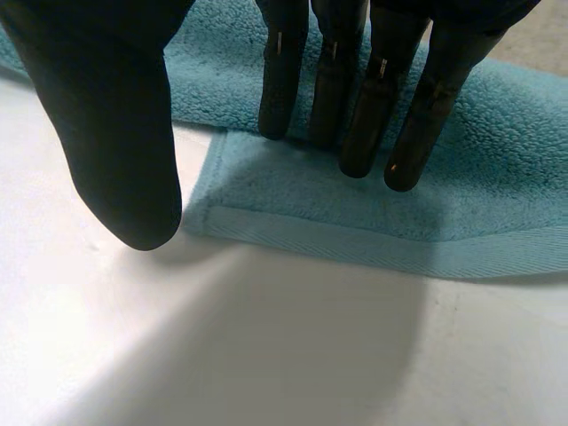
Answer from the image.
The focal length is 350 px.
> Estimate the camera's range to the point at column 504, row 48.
0.527 meters
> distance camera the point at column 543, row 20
0.490 meters
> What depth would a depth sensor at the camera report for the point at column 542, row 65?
0.514 meters
